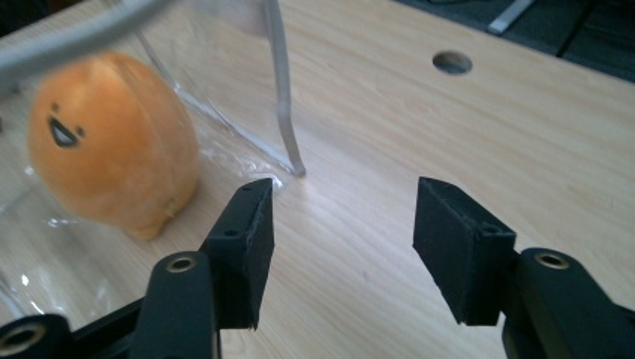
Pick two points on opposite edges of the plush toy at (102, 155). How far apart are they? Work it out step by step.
Physical size ≈ 11.4 cm
Endpoints: (58, 200), (170, 88)
Size in pixels = √((170 - 58)² + (200 - 88)²) = 158 px
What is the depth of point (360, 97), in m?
0.381
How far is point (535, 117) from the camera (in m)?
0.357
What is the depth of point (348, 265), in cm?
27.0
